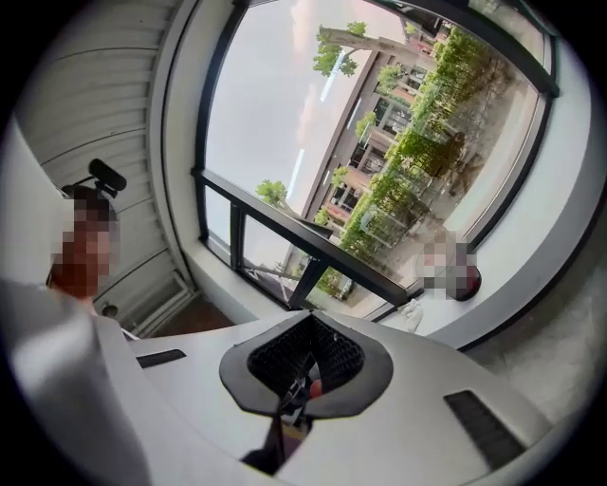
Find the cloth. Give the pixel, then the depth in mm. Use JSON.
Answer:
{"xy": [411, 316], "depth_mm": 656}

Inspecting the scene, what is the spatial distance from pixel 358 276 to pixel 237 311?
4.349 ft

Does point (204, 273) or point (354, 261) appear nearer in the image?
point (354, 261)

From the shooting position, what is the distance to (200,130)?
823 millimetres

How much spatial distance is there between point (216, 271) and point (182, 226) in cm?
59.5

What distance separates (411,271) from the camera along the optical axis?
30.67 inches

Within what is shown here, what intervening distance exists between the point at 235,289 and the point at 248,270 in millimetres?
235

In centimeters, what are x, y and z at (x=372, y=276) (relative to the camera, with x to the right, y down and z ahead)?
(38.8, 20.5, 79.9)

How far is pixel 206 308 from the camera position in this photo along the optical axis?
1.800m

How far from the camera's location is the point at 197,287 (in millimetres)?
1847

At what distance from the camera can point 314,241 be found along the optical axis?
0.835m

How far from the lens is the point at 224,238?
1.509 metres

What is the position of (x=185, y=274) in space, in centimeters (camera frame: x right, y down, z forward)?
(-169.9, 45.4, 162.2)

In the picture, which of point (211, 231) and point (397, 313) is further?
point (211, 231)

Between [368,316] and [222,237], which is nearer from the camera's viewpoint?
[368,316]

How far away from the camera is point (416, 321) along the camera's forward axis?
591 mm

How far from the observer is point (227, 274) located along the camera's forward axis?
133.9 centimetres

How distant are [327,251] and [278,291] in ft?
2.626
